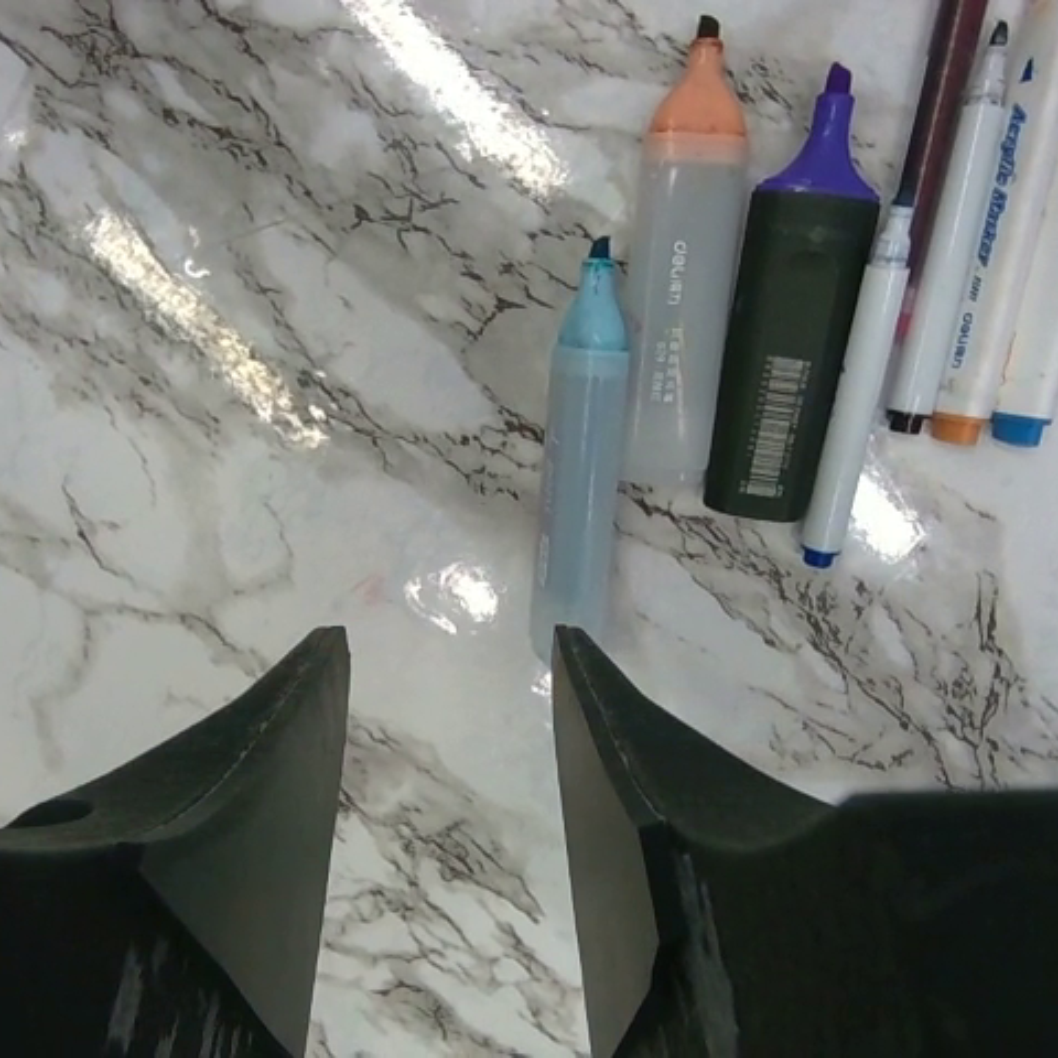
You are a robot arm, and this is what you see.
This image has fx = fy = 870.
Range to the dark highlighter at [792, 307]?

I'd say 19.1 cm.

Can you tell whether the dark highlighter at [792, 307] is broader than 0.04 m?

No

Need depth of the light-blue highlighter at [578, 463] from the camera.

The camera is 20.1 cm from the light-blue highlighter at [578, 463].

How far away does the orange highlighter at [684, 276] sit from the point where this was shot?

Approximately 19.3 cm.

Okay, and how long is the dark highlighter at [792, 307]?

Looks like 9.9 cm.

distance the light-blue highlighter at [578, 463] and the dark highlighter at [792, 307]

About 5.8 cm.

